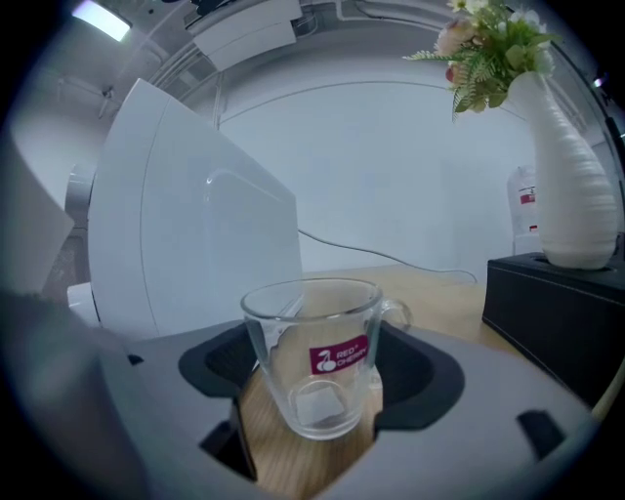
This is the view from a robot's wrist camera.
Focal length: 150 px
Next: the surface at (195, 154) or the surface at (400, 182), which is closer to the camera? surface at (195, 154)
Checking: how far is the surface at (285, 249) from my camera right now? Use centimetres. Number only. 25.2
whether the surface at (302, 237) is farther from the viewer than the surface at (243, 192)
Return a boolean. True
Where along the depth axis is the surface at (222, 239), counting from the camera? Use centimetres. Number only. 11.5
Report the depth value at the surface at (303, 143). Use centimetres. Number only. 85.1
